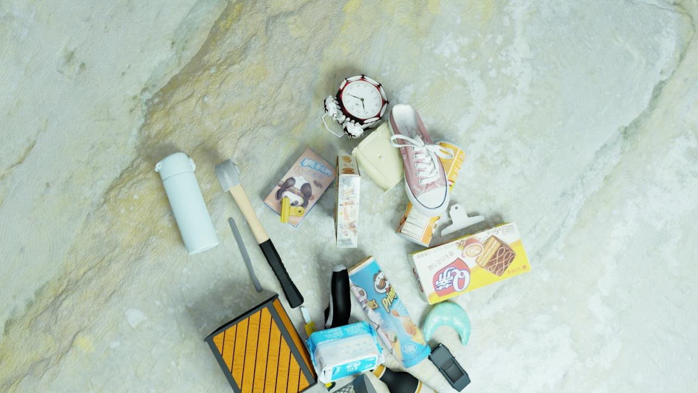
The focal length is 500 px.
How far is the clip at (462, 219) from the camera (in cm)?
108.5
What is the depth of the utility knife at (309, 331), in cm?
103.4
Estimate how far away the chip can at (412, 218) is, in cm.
105.3
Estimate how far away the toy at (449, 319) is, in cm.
104.7
